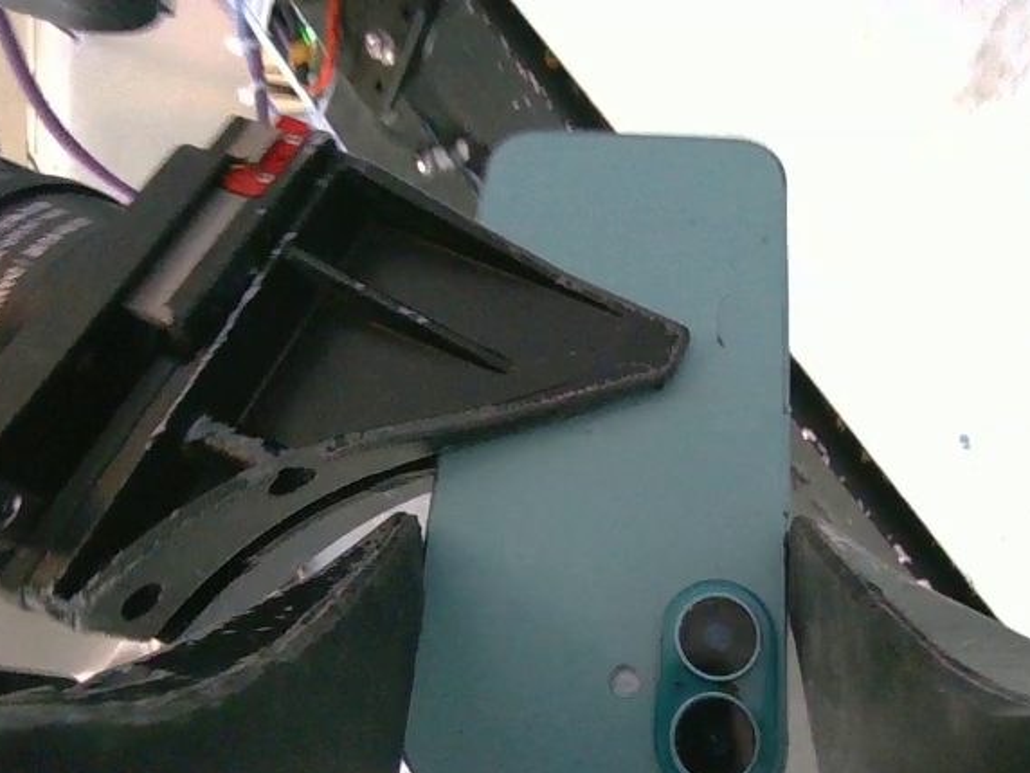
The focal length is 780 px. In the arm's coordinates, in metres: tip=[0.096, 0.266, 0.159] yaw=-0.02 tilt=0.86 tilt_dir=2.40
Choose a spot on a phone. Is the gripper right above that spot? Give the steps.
Phone: at (598, 701)
Going straight down, the gripper lands at: (609, 526)
Offset right in the image ≈ 0.011 m
Offset up in the image ≈ -0.025 m
Image right, in the arm's axes = (cos(yaw), sin(yaw)) = (cos(-0.02), sin(-0.02)) = (1.000, -0.020)
Image up, in the arm's axes = (-sin(yaw), cos(yaw)) = (0.020, 1.000)
Move = offset right × image right + offset up × image up = 0.011 × (1.000, -0.020) + (-0.025) × (0.020, 1.000) = (0.010, -0.025) m
Goal = tip + move = (0.096, 0.266) + (0.010, -0.025) = (0.106, 0.241) m
Distance to move = √(0.010² + (-0.025)²) = 0.027 m
Lined up (within 0.02 m)? 0.027 ≥ 0.02, so no
